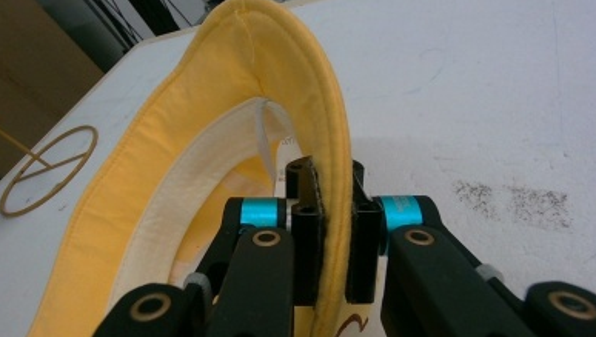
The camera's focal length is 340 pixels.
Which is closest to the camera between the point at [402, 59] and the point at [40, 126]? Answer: The point at [402, 59]
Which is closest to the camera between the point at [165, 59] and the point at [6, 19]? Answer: The point at [165, 59]
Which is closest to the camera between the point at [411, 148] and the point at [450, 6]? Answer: The point at [411, 148]
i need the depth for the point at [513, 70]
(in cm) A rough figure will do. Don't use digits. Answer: Twenty-four centimetres
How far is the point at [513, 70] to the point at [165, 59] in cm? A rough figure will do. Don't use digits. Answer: Fifty centimetres
